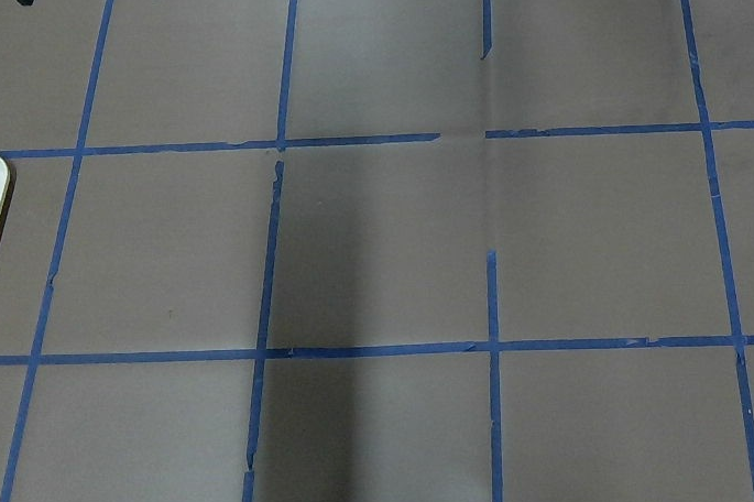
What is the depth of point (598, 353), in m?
0.777
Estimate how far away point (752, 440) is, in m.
0.737
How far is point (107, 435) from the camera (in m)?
0.770
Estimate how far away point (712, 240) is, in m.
0.819
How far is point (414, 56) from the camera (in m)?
0.936
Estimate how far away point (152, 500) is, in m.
0.741
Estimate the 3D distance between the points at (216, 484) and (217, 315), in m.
0.166
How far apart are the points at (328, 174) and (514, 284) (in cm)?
24.6
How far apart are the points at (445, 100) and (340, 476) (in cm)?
41.8
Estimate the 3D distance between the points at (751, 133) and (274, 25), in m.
0.585
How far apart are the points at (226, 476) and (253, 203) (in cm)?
28.3
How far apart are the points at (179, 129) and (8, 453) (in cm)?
37.4
